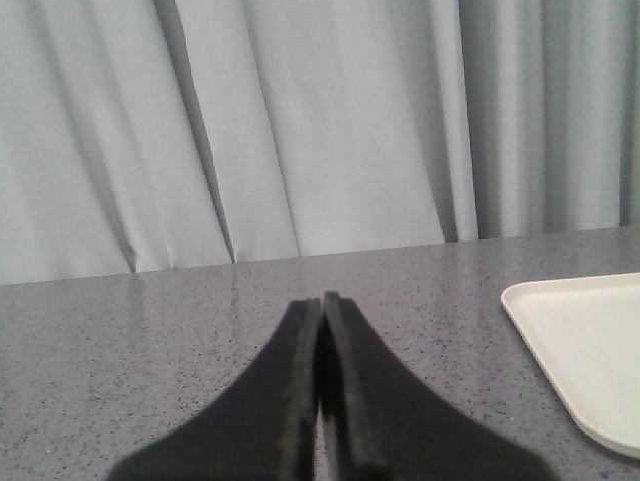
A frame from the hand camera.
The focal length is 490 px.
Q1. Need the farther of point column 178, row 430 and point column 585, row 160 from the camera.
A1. Point column 585, row 160.

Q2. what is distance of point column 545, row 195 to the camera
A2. 663 mm.

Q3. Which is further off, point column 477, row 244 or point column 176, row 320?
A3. Point column 477, row 244.

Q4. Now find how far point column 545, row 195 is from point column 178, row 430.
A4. 682 mm.

